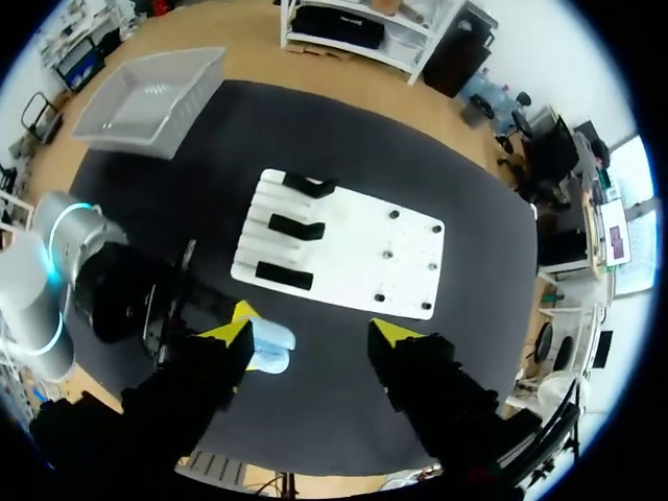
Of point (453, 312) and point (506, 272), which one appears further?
point (506, 272)

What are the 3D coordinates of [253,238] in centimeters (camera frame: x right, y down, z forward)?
(-8.7, -0.7, 28.0)

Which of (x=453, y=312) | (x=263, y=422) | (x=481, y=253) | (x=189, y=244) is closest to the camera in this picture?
(x=189, y=244)

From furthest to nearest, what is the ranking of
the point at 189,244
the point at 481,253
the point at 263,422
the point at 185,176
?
1. the point at 481,253
2. the point at 185,176
3. the point at 263,422
4. the point at 189,244

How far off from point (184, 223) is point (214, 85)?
0.275 metres

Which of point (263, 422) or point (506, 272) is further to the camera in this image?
point (506, 272)

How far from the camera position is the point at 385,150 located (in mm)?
340

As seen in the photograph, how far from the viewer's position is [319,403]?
25.8cm

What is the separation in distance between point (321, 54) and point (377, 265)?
189.8cm

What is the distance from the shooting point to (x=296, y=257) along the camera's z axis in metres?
0.284

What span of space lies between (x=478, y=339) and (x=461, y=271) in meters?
0.143

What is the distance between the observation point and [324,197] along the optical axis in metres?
0.303

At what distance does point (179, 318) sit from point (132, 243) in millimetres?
196

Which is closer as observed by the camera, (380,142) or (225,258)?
(225,258)

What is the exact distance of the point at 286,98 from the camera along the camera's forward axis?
13.23 inches

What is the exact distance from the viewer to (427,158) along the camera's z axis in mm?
351

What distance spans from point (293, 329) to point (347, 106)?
1.253ft

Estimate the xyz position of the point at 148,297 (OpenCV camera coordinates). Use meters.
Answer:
(-0.146, 0.046, 0.143)

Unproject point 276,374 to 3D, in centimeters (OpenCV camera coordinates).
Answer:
(-5.9, 17.7, 25.9)

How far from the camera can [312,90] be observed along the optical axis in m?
1.246

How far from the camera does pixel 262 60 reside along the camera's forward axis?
49.38 inches

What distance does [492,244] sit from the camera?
0.341 meters

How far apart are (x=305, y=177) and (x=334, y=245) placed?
0.353 feet
